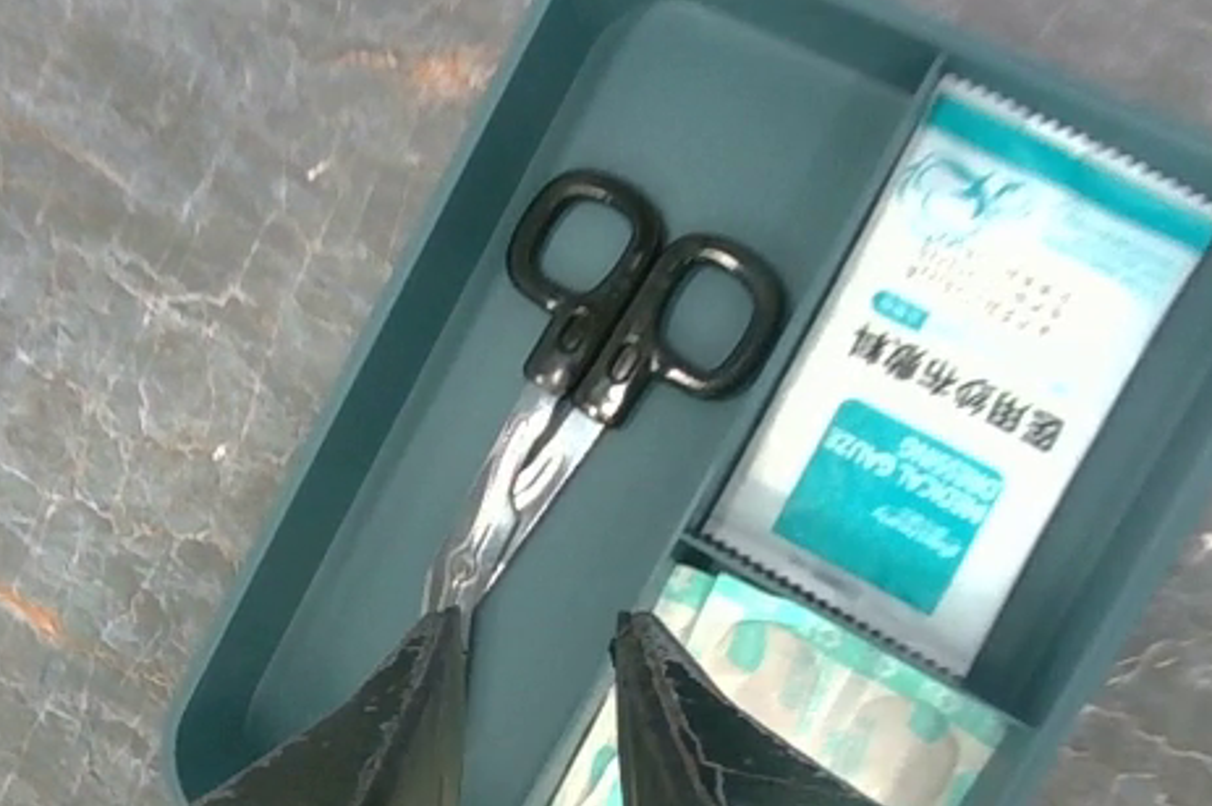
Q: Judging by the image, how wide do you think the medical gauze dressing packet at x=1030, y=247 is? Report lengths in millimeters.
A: 57 millimeters
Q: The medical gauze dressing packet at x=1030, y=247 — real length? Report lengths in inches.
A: 4.0 inches
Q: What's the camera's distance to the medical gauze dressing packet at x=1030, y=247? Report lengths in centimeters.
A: 21.8 centimeters
